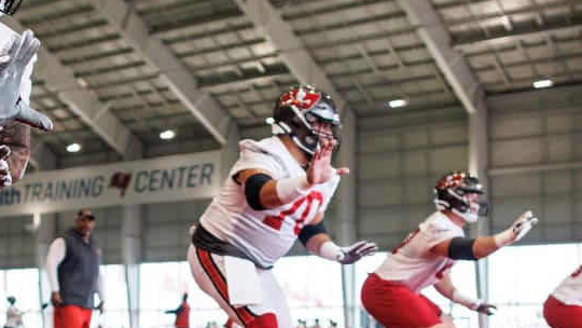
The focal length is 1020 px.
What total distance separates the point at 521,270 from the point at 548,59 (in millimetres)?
8082

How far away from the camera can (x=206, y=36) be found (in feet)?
118

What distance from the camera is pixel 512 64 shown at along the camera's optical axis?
120 ft

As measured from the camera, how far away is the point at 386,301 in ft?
26.9

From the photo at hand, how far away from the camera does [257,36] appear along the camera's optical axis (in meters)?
35.7

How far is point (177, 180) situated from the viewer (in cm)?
4107

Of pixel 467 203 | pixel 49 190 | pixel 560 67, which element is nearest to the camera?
pixel 467 203

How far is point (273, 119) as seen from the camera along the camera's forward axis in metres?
6.37

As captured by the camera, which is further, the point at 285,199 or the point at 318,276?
the point at 318,276

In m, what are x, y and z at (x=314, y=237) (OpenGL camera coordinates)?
(0.14, -0.46, -6.39)

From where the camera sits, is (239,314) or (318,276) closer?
(239,314)

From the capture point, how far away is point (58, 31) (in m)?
36.7

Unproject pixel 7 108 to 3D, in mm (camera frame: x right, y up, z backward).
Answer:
(-693, 136, -2459)

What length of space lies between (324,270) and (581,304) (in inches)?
1270

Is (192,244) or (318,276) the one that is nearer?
(192,244)

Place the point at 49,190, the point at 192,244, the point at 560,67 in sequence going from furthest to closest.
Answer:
1. the point at 49,190
2. the point at 560,67
3. the point at 192,244

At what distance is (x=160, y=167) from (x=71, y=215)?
7795 millimetres

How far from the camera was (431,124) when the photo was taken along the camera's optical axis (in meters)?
40.3

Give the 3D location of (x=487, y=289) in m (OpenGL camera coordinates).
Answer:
(7.23, -4.64, -38.52)

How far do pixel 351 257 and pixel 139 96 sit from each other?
36.1 m

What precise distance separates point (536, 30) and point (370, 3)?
5321mm

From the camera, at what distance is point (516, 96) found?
38.4m

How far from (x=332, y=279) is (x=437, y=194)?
110 feet
